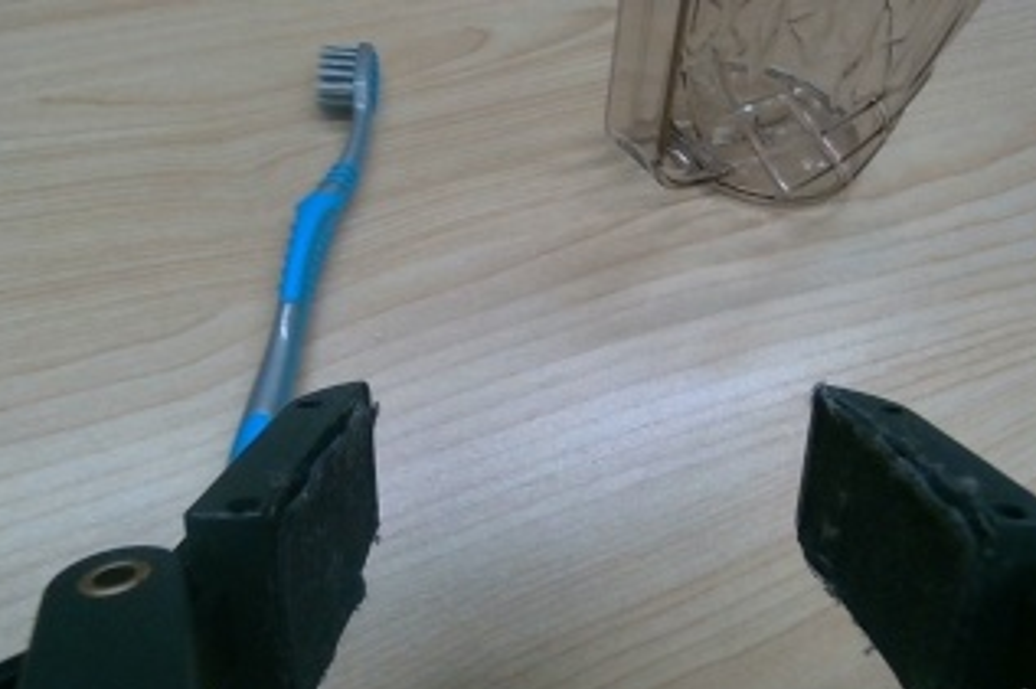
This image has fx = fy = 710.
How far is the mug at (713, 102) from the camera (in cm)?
19.2
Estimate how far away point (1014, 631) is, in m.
0.066
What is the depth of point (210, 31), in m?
0.234
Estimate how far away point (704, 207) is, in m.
0.211
